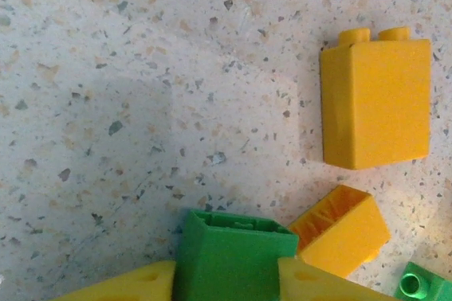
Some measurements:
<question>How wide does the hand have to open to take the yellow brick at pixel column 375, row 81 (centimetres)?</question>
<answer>3.4 centimetres.</answer>
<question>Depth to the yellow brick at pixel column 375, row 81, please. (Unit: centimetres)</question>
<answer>9.4 centimetres.</answer>
